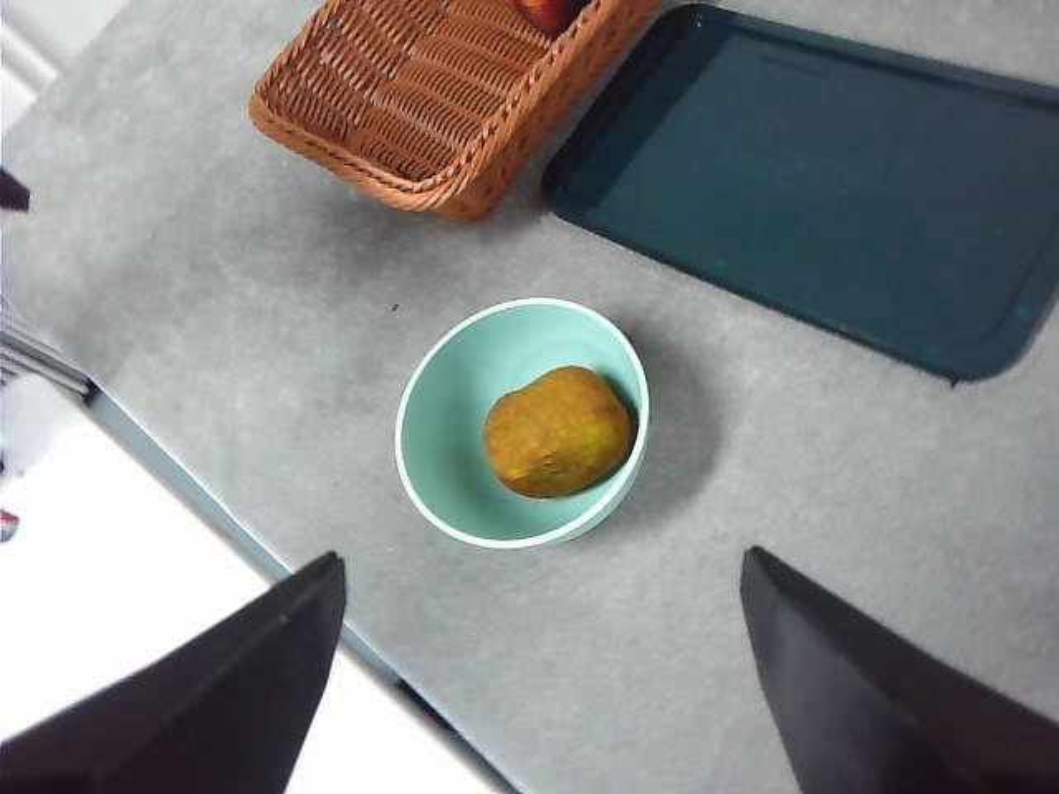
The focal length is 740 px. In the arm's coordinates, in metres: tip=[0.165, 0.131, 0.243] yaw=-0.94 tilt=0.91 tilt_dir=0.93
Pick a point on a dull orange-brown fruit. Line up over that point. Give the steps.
Dull orange-brown fruit: pixel (558, 432)
Going straight down, the gripper lands at: (731, 707)
Error right in the picture ≈ -0.057 m
Error up in the picture ≈ 0.111 m
Picture right, in the arm's axes = (cos(yaw), sin(yaw)) = (cos(-0.94), sin(-0.94)) = (0.590, -0.808)
Picture up, in the arm's axes = (-sin(yaw), cos(yaw)) = (0.808, 0.590)
Move = error right * picture right + error up * picture up = -0.057 * (0.590, -0.808) + 0.111 * (0.808, 0.590) = (0.056, 0.112) m
Target = tip + move = (0.165, 0.131) + (0.056, 0.112) = (0.221, 0.243) m
Length of the move = sqrt(0.056^2 + 0.112^2) = 0.125 m
Lined up before the move (within 0.02 m)? 0.125 >= 0.02, so no
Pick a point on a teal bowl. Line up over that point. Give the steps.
Teal bowl: pixel (444, 422)
Going straight down, the gripper lands at: (731, 707)
Error right in the picture ≈ -0.120 m
Error up in the picture ≈ 0.130 m
Picture right, in the arm's axes = (cos(yaw), sin(yaw)) = (cos(-0.94), sin(-0.94)) = (0.590, -0.808)
Picture up, in the arm's axes = (-sin(yaw), cos(yaw)) = (0.808, 0.590)
Move = error right * picture right + error up * picture up = -0.120 * (0.590, -0.808) + 0.130 * (0.808, 0.590) = (0.034, 0.174) m
Target = tip + move = (0.165, 0.131) + (0.034, 0.174) = (0.199, 0.305) m
Length of the move = sqrt(0.034^2 + 0.174^2) = 0.177 m
Lined up before the move (within 0.02 m)? 0.177 >= 0.02, so no
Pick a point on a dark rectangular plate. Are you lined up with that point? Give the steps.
Dark rectangular plate: pixel (828, 182)
Going straight down, the gripper lands at: (731, 707)
Error right in the picture ≈ 0.078 m
Error up in the picture ≈ 0.249 m
Picture right, in the arm's axes = (cos(yaw), sin(yaw)) = (cos(-0.94), sin(-0.94)) = (0.590, -0.808)
Picture up, in the arm's axes = (-sin(yaw), cos(yaw)) = (0.808, 0.590)
Move = error right * picture right + error up * picture up = 0.078 * (0.590, -0.808) + 0.249 * (0.808, 0.590) = (0.247, 0.084) m
Target = tip + move = (0.165, 0.131) + (0.247, 0.084) = (0.412, 0.215) m
Length of the move = sqrt(0.247^2 + 0.084^2) = 0.261 m
Lined up (within 0.02 m)? 0.261 >= 0.02, so no
